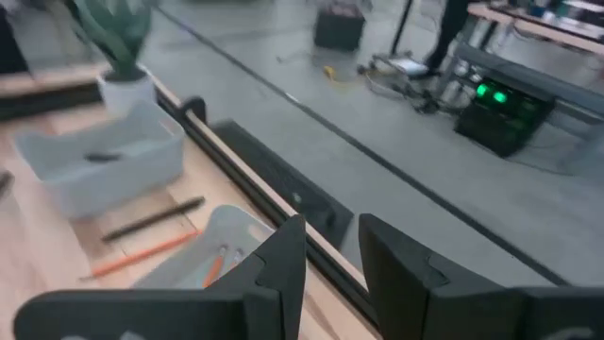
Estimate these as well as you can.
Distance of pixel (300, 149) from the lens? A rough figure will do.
204 cm
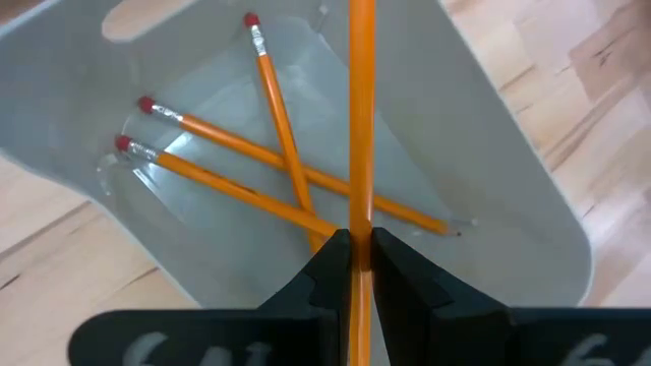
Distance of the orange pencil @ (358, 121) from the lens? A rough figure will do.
9 cm
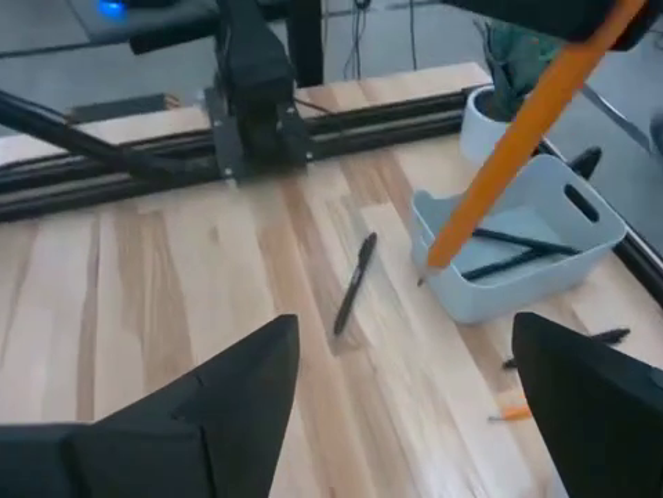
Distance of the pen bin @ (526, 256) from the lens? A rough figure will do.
50 cm
